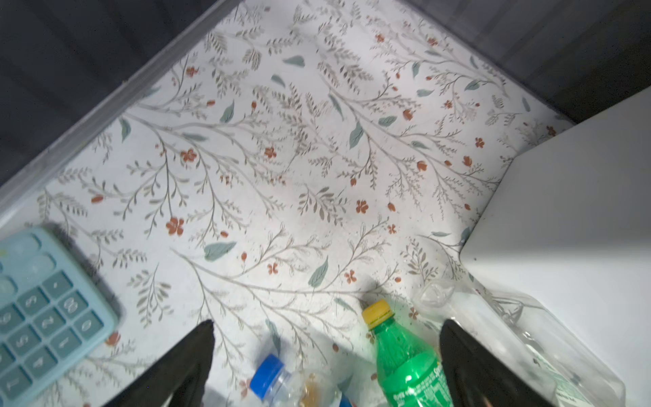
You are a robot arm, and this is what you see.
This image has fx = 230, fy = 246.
Input: Tapping the teal calculator on its right side as the camera sees it: will that move the teal calculator away from the green bottle at pixel (x=410, y=368)?
Output: yes
Input: Which side edge of the frame is the teal calculator closest to: right or left?
Output: left
